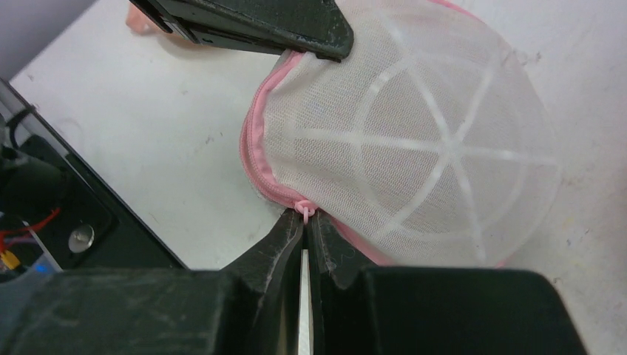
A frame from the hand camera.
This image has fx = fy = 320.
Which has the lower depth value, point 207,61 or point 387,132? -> Point 387,132
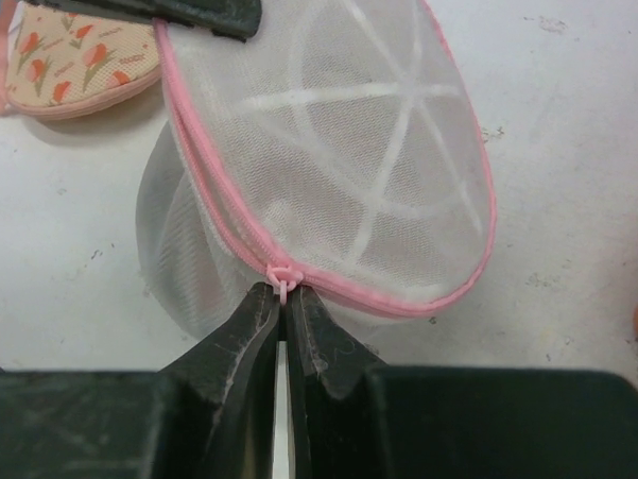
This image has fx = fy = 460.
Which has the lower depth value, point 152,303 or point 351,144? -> Point 351,144
